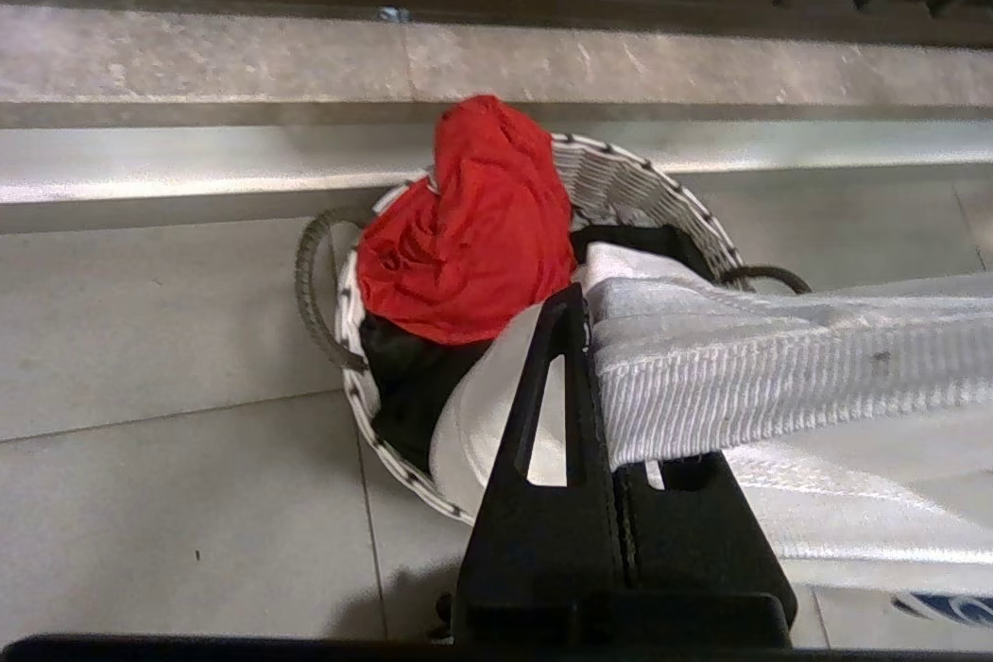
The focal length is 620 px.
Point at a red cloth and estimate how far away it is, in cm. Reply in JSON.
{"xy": [463, 252], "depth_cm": 50.0}
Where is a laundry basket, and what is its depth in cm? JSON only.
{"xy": [623, 193], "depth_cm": 63.8}
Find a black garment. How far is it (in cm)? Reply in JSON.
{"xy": [420, 367], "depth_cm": 49.8}
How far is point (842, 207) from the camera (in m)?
1.083
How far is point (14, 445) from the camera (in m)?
0.642
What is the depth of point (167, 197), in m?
0.698
